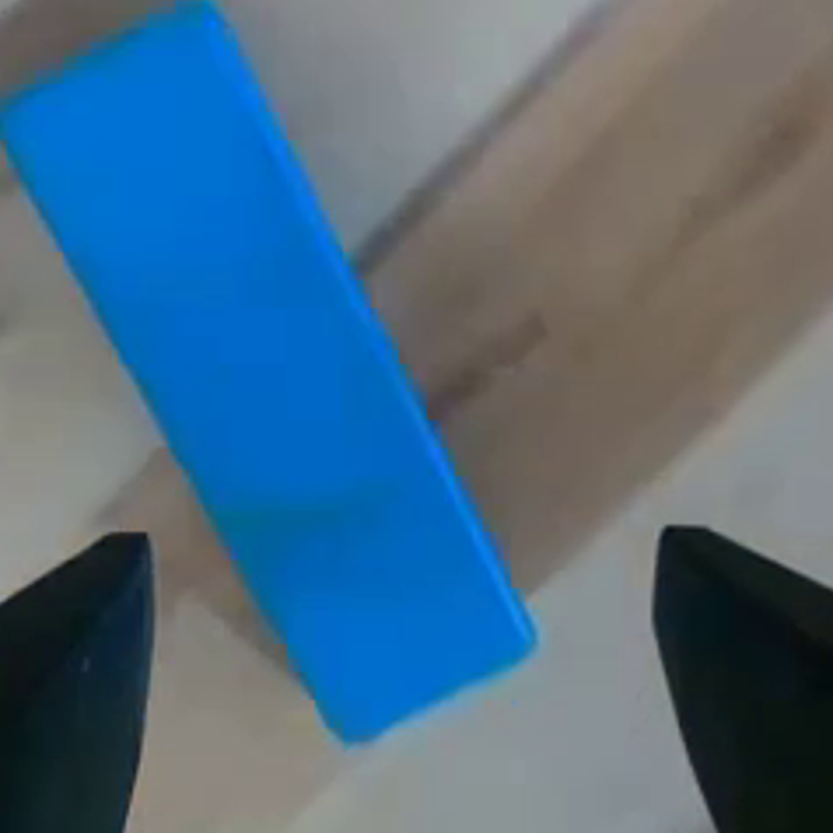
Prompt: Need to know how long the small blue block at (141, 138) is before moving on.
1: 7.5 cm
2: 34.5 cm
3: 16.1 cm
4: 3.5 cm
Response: 1

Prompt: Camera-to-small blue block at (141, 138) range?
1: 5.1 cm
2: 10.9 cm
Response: 2

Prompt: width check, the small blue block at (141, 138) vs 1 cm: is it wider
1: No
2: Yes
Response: 2

